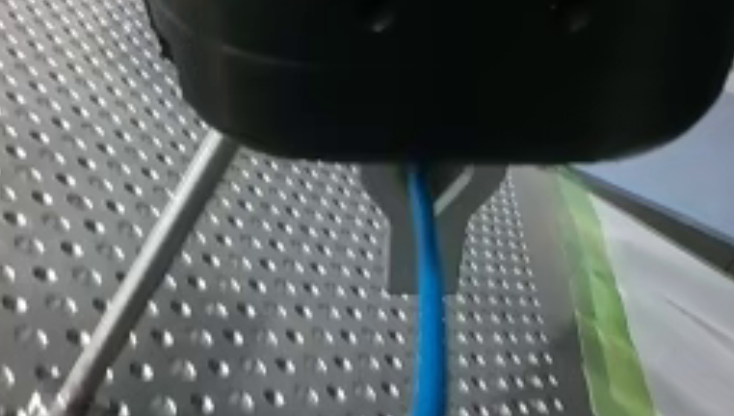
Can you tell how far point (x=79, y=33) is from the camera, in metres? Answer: 0.449 m.
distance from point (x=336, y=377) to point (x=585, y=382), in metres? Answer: I get 0.165 m.
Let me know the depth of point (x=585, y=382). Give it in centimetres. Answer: I'd estimate 42.0 cm.
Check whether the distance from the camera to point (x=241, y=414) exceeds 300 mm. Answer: no
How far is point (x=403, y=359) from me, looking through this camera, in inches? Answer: About 13.4 in.
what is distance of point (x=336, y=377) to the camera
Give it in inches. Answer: Its depth is about 12.0 in.
